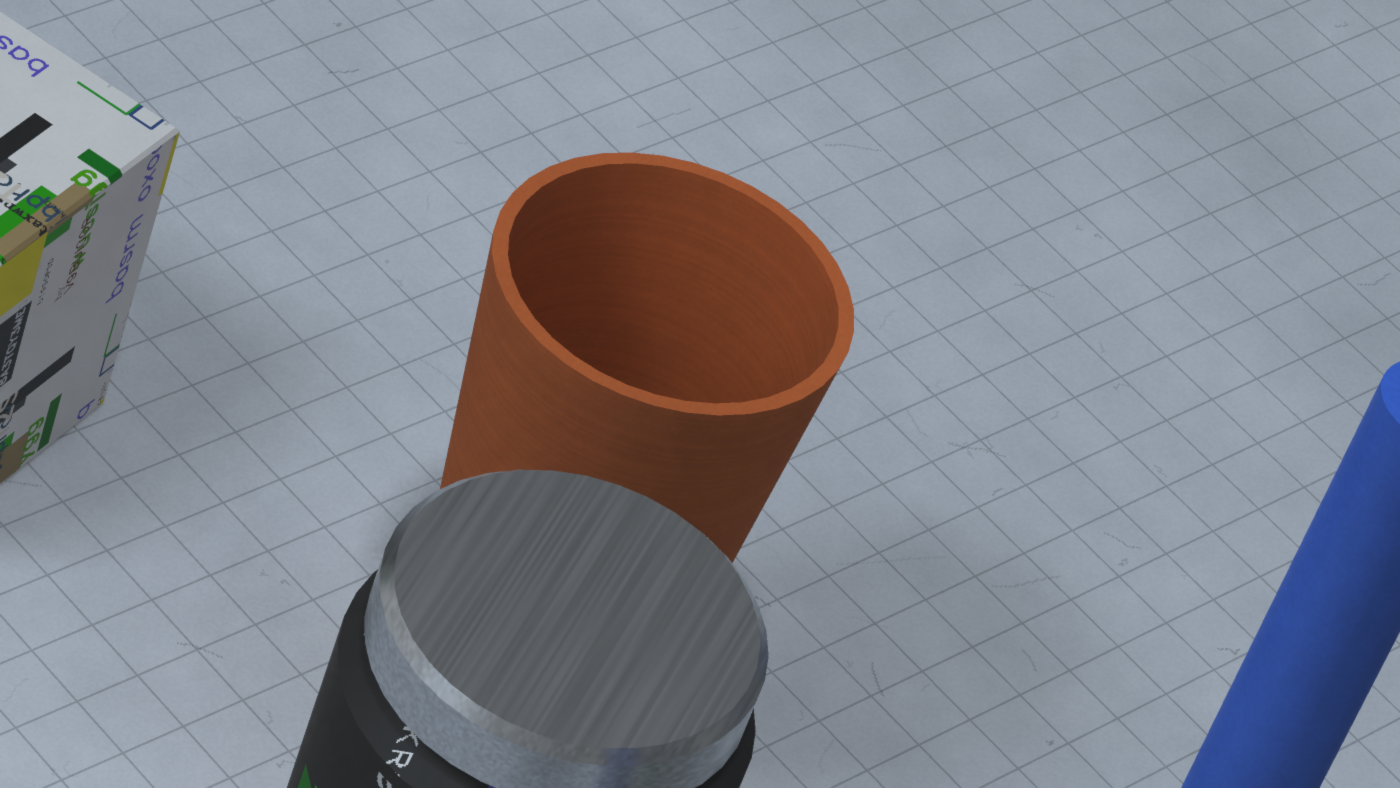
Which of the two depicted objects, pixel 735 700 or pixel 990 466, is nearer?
pixel 735 700

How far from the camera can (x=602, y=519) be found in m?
0.962

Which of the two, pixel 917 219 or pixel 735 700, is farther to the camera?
pixel 917 219

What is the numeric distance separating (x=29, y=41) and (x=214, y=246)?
0.098 metres

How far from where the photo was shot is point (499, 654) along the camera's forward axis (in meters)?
0.933

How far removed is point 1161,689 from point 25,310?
0.250 metres

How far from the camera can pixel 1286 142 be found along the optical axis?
1310 mm

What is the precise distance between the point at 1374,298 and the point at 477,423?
0.974 ft

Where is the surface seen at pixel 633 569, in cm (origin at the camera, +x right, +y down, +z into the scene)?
(-1.1, 2.9, 95.6)

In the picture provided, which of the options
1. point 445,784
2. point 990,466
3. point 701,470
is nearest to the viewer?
point 445,784

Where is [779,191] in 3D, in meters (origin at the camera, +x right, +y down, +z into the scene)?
(0.017, -0.044, 1.248)

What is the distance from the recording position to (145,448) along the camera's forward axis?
1138 millimetres

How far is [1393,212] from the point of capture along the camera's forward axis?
4.271ft

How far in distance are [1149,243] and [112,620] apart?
28.1cm

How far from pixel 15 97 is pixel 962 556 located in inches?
8.85

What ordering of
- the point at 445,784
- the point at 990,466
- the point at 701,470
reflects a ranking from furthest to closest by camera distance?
the point at 990,466 > the point at 701,470 > the point at 445,784

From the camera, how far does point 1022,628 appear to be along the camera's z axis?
3.839 feet

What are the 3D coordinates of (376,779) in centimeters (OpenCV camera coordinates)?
(-5.3, 6.3, 94.0)

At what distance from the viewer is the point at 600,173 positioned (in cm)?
106.4

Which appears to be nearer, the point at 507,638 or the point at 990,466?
the point at 507,638

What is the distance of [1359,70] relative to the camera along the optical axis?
133.7 cm

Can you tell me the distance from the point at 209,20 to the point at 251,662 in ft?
0.618

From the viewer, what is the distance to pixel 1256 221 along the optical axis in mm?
1286
